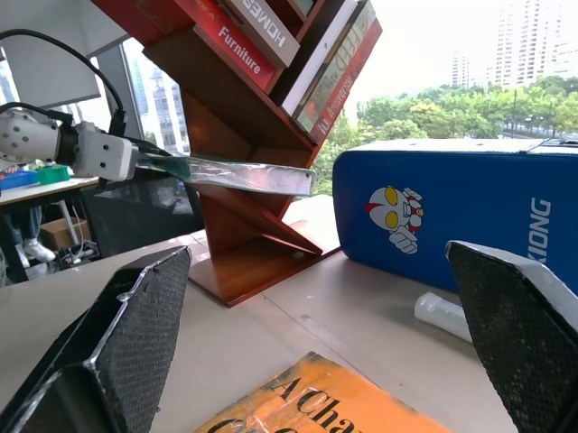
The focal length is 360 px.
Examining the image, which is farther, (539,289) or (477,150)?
(477,150)

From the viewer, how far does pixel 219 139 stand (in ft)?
2.02

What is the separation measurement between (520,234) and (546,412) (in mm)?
348

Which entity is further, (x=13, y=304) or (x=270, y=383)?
(x=13, y=304)

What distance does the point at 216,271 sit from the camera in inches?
22.49

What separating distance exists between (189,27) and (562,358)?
436 millimetres

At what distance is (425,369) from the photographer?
1.078ft

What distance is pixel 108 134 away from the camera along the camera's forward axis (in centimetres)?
38.9

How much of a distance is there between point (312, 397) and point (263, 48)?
403 millimetres

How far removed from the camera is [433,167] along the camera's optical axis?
41.2 centimetres

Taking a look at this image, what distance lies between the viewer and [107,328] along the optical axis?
62mm

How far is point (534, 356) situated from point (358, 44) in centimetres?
57.3

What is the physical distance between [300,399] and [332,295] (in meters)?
0.19

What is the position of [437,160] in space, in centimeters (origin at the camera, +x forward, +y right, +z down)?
(40.8, 17.8, -6.4)

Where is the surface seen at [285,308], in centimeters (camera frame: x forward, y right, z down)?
(45.5, 0.4, 11.9)

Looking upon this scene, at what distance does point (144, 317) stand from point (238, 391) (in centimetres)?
30.0

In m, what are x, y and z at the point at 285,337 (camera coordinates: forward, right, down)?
(0.401, 0.003, 0.138)

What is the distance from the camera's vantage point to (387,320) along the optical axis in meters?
0.40

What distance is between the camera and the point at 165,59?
489 mm

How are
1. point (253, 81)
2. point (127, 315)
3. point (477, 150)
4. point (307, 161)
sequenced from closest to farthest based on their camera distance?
point (127, 315) → point (477, 150) → point (253, 81) → point (307, 161)

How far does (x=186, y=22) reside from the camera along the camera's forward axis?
39.6cm

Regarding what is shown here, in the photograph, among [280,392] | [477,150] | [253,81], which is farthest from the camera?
[253,81]

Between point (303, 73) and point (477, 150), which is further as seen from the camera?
point (303, 73)
